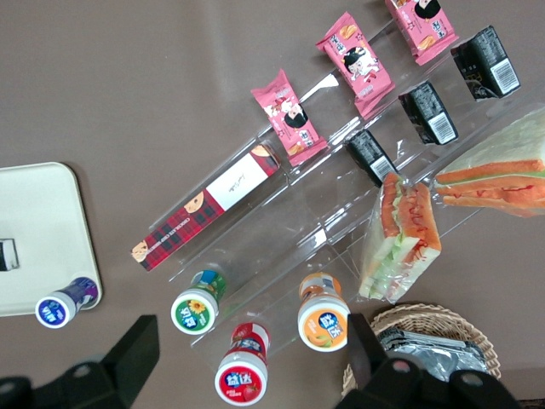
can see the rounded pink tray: 0
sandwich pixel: (401,238)
